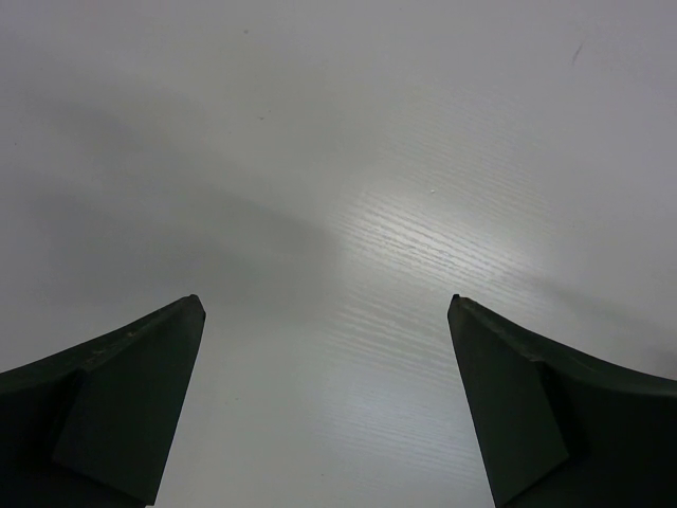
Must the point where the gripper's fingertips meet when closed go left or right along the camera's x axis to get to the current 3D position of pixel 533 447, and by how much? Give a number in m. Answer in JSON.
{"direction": "right", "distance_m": 0.046}

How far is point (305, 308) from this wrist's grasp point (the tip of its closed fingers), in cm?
12.4

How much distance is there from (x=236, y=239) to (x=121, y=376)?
169 mm

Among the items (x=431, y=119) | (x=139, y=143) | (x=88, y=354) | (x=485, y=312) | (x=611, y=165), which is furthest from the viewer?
(x=611, y=165)

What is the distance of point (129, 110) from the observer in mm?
239

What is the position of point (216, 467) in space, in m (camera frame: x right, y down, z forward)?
(-0.085, 0.144, 0.278)

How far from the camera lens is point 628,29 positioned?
27.4 cm

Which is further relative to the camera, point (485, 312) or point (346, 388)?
point (346, 388)

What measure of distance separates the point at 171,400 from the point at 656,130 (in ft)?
1.12

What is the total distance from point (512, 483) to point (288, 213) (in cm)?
19.7

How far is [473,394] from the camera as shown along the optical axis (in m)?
0.12

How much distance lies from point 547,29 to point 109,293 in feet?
1.06

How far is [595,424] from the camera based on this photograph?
64 millimetres

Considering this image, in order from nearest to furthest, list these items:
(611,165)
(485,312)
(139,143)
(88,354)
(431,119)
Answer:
(88,354)
(485,312)
(139,143)
(431,119)
(611,165)

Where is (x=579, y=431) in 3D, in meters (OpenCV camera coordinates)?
(0.039, 0.029, 0.068)

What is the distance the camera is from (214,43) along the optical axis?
24.1cm

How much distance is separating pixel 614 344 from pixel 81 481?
0.34 meters

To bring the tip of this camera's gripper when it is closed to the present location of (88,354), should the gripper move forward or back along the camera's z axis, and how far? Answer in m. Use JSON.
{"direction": "back", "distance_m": 0.057}

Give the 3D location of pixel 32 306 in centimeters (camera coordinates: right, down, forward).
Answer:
(-18.7, 3.1, 24.7)

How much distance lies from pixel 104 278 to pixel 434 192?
0.21 m

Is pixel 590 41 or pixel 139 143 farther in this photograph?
pixel 590 41

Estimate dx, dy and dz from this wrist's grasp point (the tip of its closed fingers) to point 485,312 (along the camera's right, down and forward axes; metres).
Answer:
(0.049, -0.001, -0.028)

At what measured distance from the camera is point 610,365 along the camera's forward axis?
0.267 ft

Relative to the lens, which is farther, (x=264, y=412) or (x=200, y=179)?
(x=264, y=412)

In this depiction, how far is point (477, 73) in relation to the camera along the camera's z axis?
26.4 centimetres

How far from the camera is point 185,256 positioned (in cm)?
25.5

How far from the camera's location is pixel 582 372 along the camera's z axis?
7.7cm
